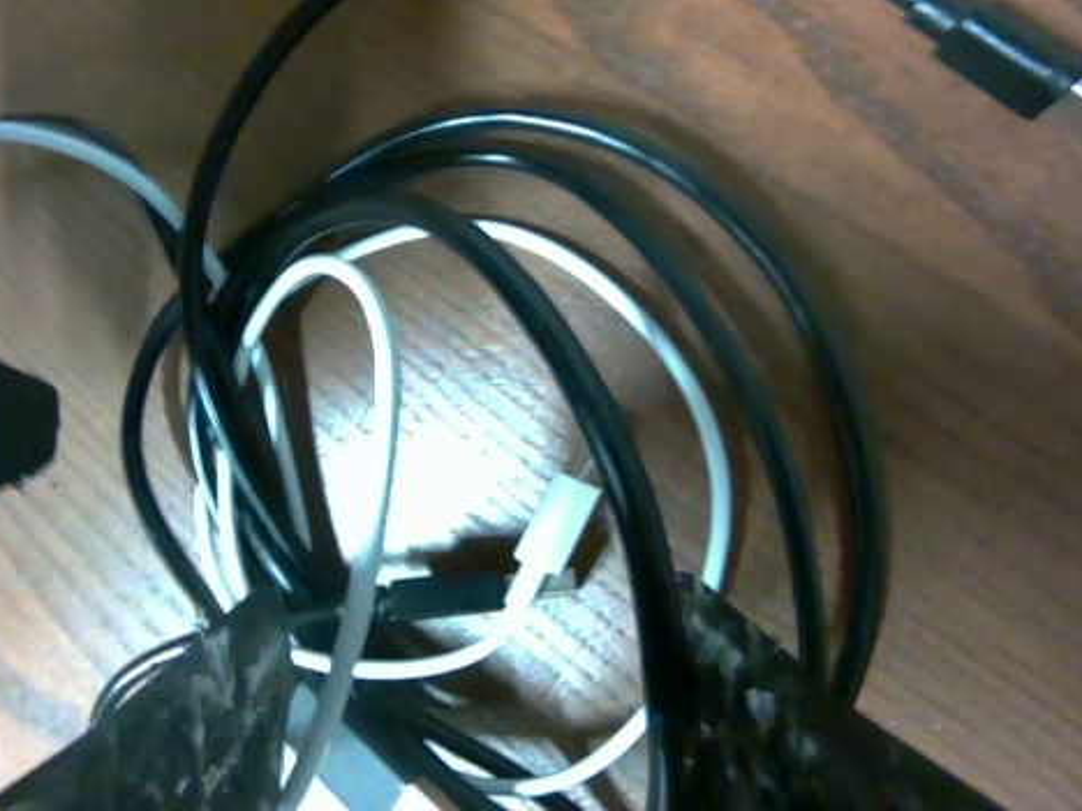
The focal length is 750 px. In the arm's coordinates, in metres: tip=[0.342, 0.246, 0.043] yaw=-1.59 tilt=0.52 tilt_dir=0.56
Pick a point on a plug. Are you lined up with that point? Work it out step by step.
Plug: pixel (1027, 70)
Where the gripper would land: (529, 579)
Gap right in the picture ≈ 0.077 m
Gap up in the picture ≈ 0.086 m
Picture right, in the arm's axes = (cos(yaw), sin(yaw)) = (cos(-1.59), sin(-1.59)) = (-0.019, -1.000)
Picture up, in the arm's axes = (-sin(yaw), cos(yaw)) = (1.000, -0.019)
Move = gap right × picture right + gap up × picture up = 0.077 × (-0.019, -1.000) + 0.086 × (1.000, -0.019) = (0.085, -0.079) m
New position = tip + move = (0.342, 0.246) + (0.085, -0.079) = (0.427, 0.167) m
Distance to move = √(0.085² + (-0.079)²) = 0.116 m
Lined up (within 0.02 m)? 0.116 ≥ 0.02, so no
